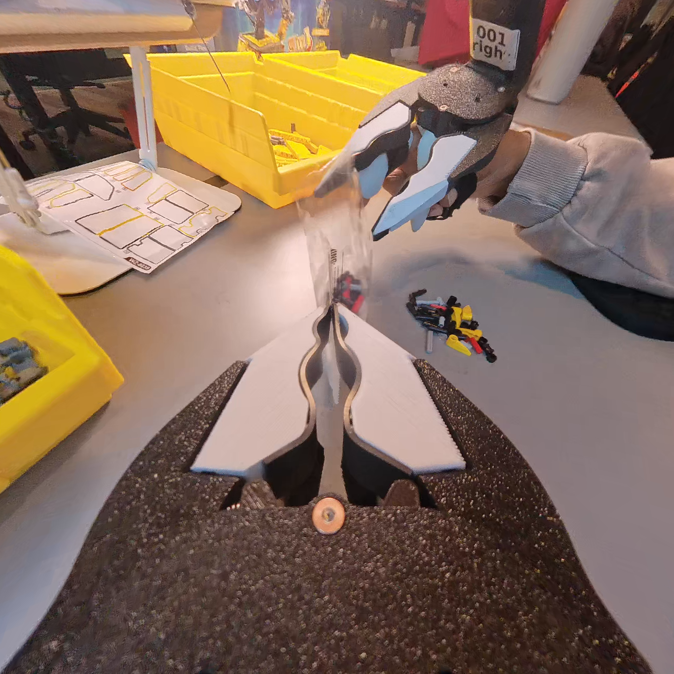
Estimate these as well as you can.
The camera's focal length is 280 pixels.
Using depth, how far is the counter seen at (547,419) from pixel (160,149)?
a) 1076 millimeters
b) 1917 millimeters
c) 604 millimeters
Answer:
c
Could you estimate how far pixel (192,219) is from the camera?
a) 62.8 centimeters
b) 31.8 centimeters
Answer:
b
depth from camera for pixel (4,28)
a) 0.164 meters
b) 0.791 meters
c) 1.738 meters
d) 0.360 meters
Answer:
a
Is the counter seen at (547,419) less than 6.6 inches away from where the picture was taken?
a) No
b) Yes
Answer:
a
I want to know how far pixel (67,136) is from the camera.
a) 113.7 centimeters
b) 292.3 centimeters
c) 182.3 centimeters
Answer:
c
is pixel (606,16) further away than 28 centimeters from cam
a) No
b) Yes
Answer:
b
